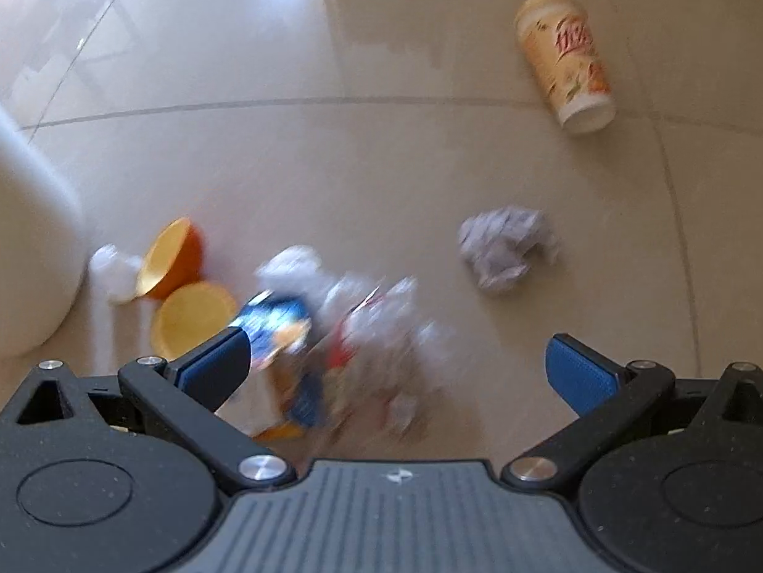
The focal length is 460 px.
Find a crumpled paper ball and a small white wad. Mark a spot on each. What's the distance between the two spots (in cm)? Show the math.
Crumpled paper ball: pixel (505, 247), depth: about 36.0 cm
Small white wad: pixel (112, 273), depth: about 36.3 cm
Difference across the image: about 34.9 cm
Depth difference = 36.3 - 36.0 = 0.3 cm
Total distance = sqrt(difference across the image^2 + depth difference^2) = sqrt(34.9^2 + 0.3^2) = 34.9 cm
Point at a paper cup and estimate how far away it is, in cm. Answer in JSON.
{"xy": [567, 61], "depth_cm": 41.3}
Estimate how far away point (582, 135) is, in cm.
43.7
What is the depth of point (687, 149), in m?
0.42
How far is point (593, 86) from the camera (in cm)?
39.8
